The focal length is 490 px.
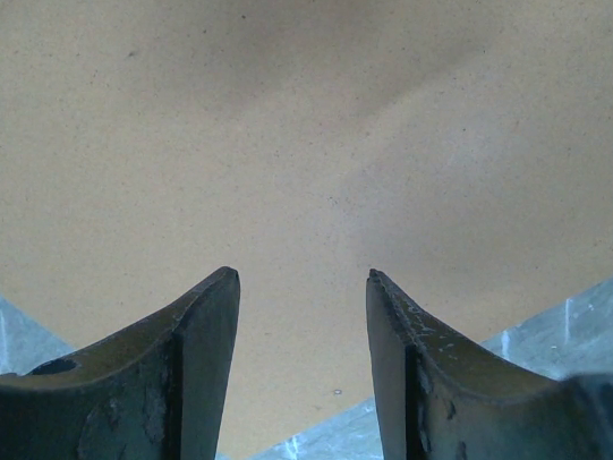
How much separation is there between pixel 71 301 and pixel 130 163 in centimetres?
9.2

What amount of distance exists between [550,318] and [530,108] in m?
0.11

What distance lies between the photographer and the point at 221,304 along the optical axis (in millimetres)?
125

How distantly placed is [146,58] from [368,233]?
115mm

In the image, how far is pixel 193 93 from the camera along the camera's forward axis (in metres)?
0.19

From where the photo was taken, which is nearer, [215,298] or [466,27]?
[215,298]

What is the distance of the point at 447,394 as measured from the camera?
6.1 cm

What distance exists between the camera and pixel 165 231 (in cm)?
22.7

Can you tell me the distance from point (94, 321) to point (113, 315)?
0.01 meters

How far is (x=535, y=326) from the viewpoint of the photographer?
0.788 feet

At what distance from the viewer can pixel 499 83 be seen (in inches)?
7.07

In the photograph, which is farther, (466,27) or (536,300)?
(536,300)

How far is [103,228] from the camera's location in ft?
0.75

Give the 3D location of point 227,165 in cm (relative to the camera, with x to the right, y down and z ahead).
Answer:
(-3.3, -2.7, 20.6)

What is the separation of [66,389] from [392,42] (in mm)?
156

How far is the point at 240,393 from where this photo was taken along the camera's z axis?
28.0 cm

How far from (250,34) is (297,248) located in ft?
0.31

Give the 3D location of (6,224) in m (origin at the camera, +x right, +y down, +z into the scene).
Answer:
(-0.141, -0.002, 0.233)

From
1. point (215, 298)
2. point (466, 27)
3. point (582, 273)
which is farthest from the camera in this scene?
point (582, 273)

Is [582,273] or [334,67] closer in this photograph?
[334,67]

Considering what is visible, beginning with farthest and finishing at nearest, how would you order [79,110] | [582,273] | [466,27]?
[582,273], [79,110], [466,27]

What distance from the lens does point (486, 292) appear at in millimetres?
229

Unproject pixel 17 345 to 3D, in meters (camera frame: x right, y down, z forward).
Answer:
(-0.165, 0.066, 0.283)
